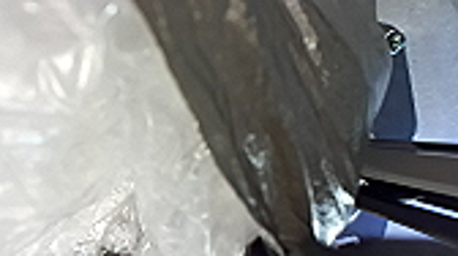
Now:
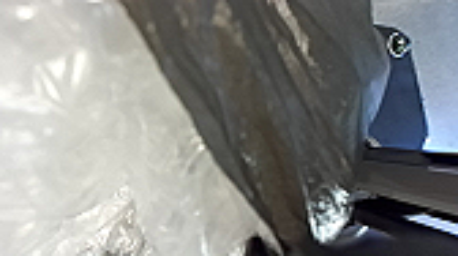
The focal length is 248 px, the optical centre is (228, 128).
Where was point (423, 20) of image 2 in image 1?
[420, 19]
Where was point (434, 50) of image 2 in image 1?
[427, 49]
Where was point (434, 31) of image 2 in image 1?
[429, 31]
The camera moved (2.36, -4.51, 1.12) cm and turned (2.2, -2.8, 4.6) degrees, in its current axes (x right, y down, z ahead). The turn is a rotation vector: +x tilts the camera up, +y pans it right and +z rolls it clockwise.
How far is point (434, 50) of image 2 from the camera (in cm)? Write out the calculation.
In image 1: (427, 49)
Lens distortion: small
With the camera's turn undone = (427, 49) rotated by (-2.2, 2.8, -4.6) degrees = (438, 40)
Shift in y = 40 - 50 = -10 px
Pixels from centre = 40 - 128 = -88 px
Depth = (focal length * move down - pixels from centre * move ahead) / shift = (248 * (-4.51) - (-88) * 1.12) / (-10) = (-1118.48 - (-98.56)) / (-10) = -1019.92 / (-10) = 102.0 cm
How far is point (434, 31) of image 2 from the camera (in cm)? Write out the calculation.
In image 1: (429, 31)
Lens distortion: small
With the camera's turn undone = (429, 31) rotated by (-2.2, 2.8, -4.6) degrees = (438, 22)
Shift in y = 22 - 31 = -9 px, too small to triangulate
Estimated depth ≈ 103.5 cm
